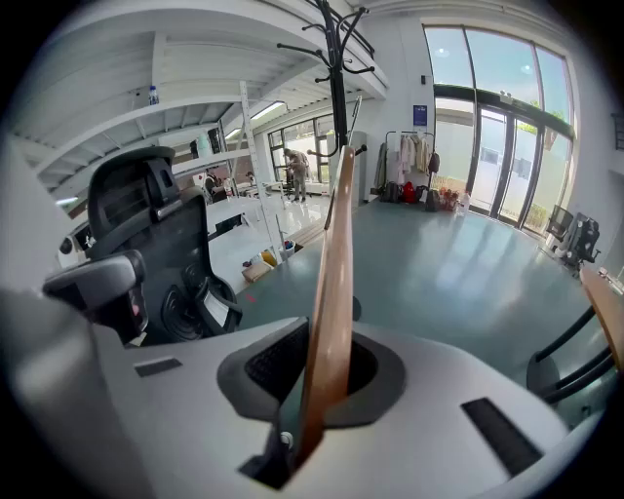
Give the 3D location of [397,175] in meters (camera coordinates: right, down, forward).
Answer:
(1.932, -1.642, 2.918)

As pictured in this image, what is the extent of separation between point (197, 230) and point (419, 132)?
3869 millimetres

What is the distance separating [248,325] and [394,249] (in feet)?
5.674

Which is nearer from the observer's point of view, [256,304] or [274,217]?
[256,304]

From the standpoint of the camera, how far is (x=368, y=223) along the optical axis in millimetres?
2308

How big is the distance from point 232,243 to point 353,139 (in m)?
3.515

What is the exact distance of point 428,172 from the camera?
237.3cm

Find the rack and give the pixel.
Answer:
(337, 78)

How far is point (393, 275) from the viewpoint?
1.335 meters

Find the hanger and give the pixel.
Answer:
(331, 283)

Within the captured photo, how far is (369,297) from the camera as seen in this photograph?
1.176m

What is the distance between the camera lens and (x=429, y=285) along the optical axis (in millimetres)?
1150

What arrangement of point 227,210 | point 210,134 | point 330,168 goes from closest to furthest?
1. point 210,134
2. point 227,210
3. point 330,168

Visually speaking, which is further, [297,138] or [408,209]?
[297,138]

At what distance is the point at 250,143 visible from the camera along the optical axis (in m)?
0.967

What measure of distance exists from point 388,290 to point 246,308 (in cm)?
127.0

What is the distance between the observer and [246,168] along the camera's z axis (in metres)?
5.153

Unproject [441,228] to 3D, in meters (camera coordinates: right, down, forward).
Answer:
(2.074, -0.307, 1.936)

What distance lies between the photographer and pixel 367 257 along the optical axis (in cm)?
160.7
